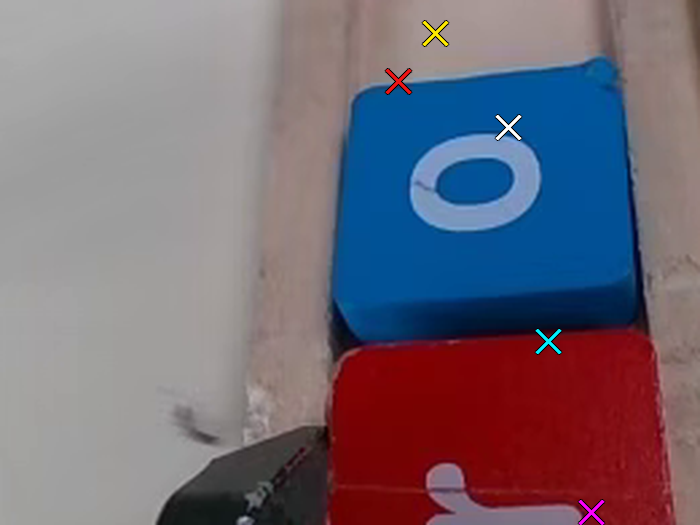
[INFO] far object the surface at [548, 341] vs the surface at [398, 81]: The surface at [398, 81].
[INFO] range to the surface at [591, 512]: 9.1cm.
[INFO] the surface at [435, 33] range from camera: 13.2cm.
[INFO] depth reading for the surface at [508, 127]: 12.2cm.
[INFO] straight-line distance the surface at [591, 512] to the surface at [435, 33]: 6.6cm.
